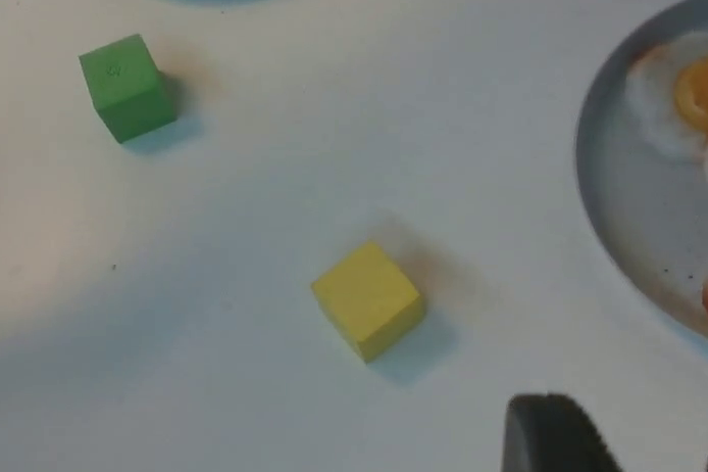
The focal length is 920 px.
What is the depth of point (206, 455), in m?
0.42
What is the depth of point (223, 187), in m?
0.47
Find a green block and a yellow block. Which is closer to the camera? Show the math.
Green block: at (123, 79), depth: about 45.5 cm
Yellow block: at (372, 303), depth: about 39.5 cm
Compare the depths: 39.5 < 45.5
Closer: yellow block
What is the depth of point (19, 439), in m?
0.44
